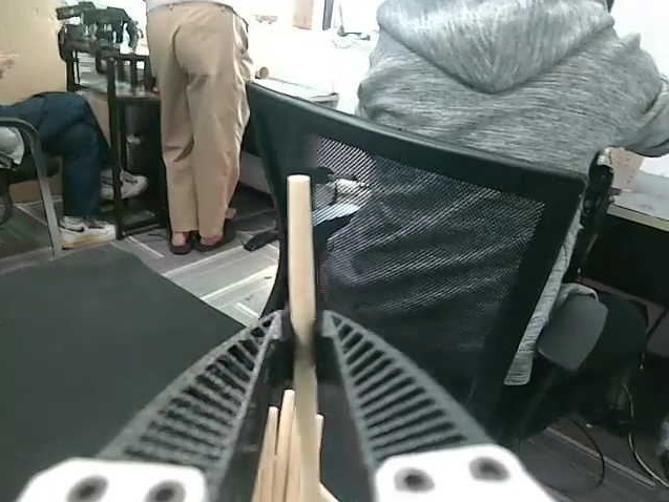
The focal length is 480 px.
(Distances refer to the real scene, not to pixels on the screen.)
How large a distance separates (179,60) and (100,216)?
817 millimetres

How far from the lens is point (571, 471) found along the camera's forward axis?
4.076 feet

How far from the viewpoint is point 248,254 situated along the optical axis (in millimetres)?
2095

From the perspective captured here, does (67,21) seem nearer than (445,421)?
No

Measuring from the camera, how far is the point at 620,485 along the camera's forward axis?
1.213 meters

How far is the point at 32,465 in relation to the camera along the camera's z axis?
1.130 feet

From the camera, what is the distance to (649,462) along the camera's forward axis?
1.276 metres

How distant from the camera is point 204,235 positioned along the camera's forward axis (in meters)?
2.081

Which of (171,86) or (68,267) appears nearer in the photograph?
(68,267)

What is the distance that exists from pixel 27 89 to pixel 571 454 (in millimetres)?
2191

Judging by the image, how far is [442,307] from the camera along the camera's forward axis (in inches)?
24.21

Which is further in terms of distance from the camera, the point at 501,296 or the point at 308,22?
the point at 308,22

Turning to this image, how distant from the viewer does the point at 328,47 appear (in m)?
2.239

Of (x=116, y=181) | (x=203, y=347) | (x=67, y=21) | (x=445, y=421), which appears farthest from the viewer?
(x=116, y=181)

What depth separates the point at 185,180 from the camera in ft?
6.494

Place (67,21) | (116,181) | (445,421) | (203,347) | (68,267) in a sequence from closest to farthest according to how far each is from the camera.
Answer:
1. (445,421)
2. (203,347)
3. (68,267)
4. (67,21)
5. (116,181)

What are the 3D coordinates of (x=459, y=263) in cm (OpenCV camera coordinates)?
(14.9, 1.4, 57.2)

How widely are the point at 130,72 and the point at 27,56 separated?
364mm

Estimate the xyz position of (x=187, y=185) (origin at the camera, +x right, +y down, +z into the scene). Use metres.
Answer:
(-0.618, -0.276, 1.995)

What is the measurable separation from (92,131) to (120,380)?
1697mm

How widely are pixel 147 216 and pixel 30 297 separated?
1.798 metres

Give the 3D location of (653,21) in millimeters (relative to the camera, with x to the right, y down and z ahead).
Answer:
(869, -625, 1292)

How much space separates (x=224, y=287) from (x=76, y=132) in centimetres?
79.5
